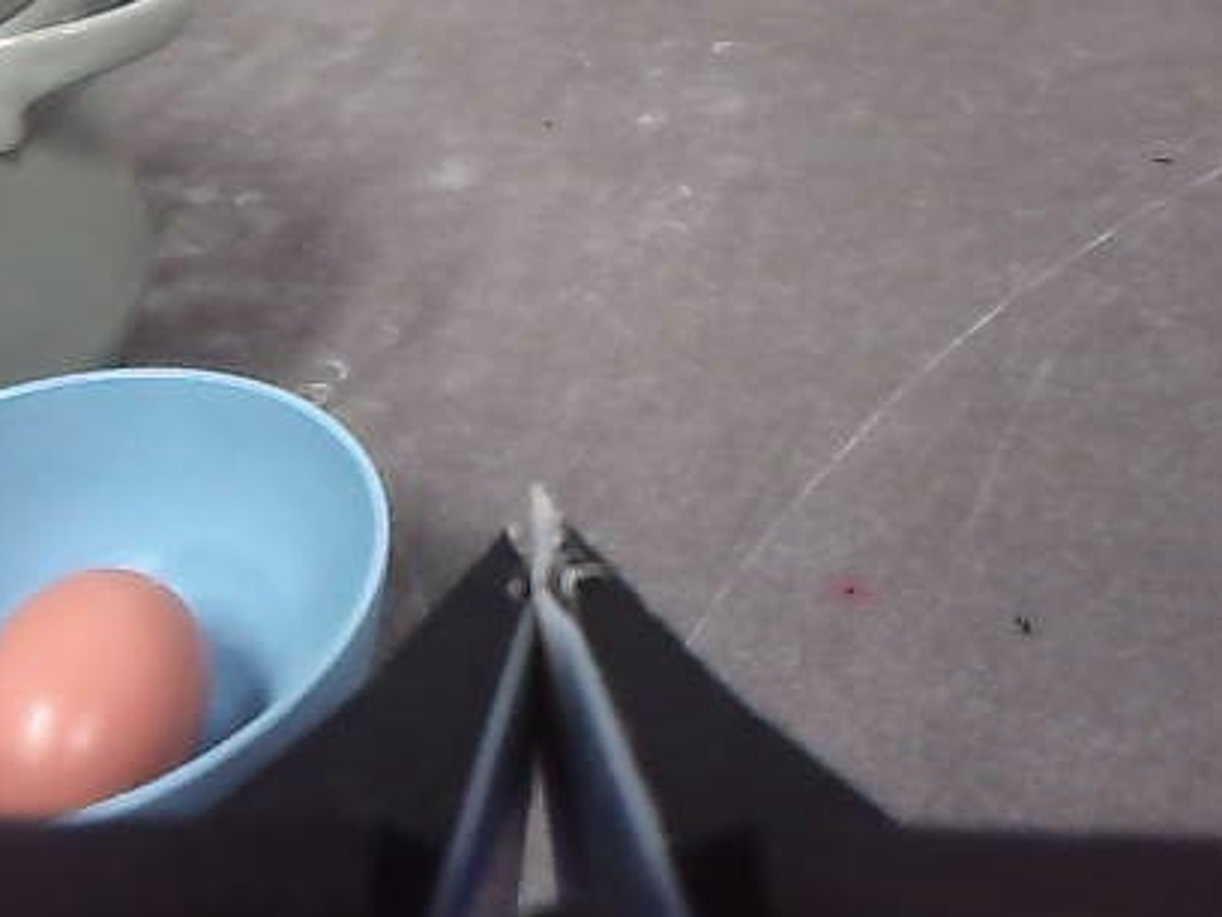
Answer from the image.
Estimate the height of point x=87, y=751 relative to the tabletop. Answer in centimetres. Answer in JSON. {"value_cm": 3.4}
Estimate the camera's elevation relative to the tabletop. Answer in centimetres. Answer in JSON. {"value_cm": 22.0}
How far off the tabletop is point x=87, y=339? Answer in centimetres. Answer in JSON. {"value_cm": 4.0}
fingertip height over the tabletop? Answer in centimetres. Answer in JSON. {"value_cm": 12.8}
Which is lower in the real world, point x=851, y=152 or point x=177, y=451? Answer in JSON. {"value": "point x=851, y=152"}
